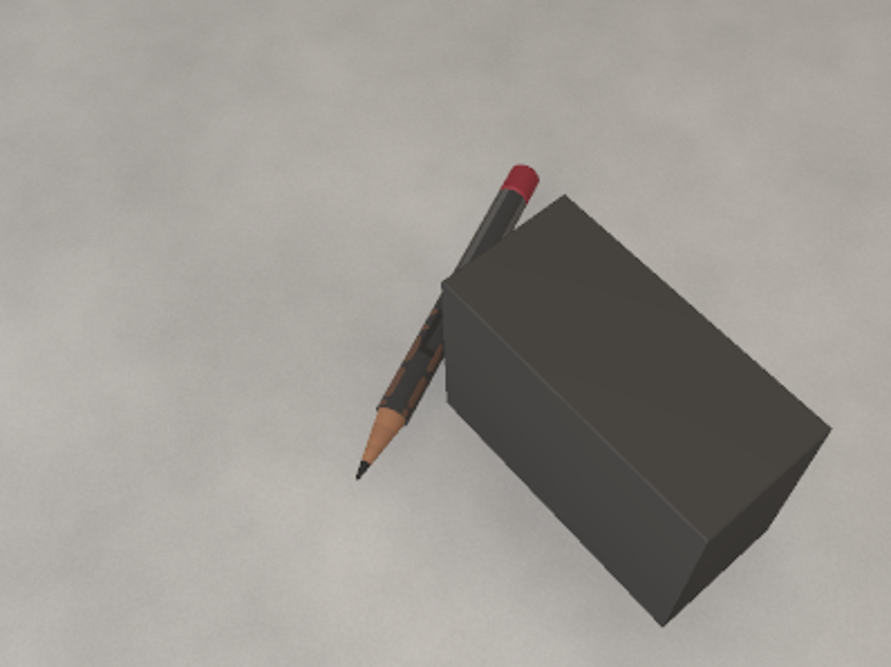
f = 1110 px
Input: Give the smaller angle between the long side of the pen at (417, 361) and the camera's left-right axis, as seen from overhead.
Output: ~65°.
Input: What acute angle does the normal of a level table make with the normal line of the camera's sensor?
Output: ~31°.
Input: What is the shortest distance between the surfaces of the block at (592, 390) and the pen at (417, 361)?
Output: ~0.5 cm.
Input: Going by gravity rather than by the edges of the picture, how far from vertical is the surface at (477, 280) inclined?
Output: ~90°.
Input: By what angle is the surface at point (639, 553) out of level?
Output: ~90°.
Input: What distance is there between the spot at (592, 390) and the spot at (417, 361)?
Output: ~6.7 cm.
